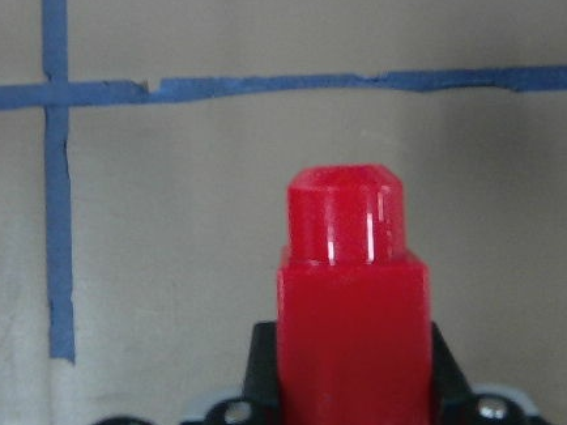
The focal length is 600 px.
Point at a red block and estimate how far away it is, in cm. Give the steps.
Position in the image: (354, 319)
Opposite edges: (279, 311), (428, 305)
Apparent span = √((428 - 279)² + (311 - 305)²) = 149 px
Real span ≈ 3.0 cm
Distance = focal length · real span / apparent span = 600 · 3.0 / 149 = 12.1 cm
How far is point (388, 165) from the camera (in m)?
0.24
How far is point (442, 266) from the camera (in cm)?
23.8
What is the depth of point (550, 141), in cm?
23.8
